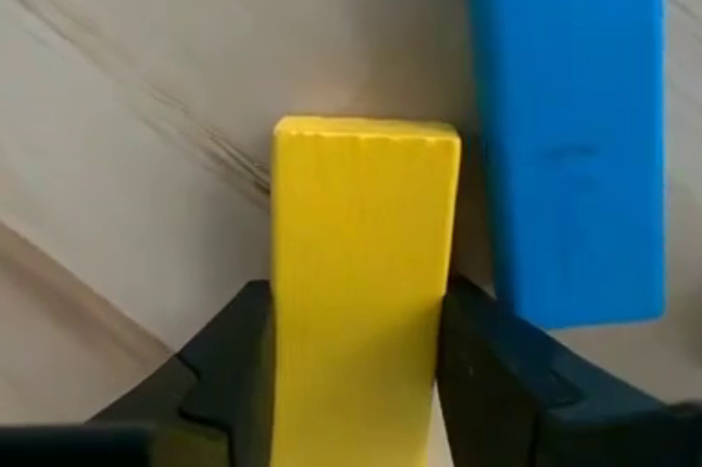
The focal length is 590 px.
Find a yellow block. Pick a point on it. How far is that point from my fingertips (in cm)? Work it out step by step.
Where the fingertips would meet: at (350, 303), depth ≈ 10.9 cm
Yellow block: at (365, 173), depth ≈ 8.7 cm
Ahead = object depth - fingertip depth = 8.7 - 10.9 = -2.2 cm
Right of the fingertips ≈ 0.0 cm
Down from the fingertips ≈ -2.3 cm
Total distance = sqrt(ahead^2 + right^2 + down^2) = sqrt((-2.2)^2 + 0.0^2 + (-2.3)^2) = 3.2 cm
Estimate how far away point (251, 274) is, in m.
0.109
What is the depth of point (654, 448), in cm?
4.5
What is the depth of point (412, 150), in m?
0.085
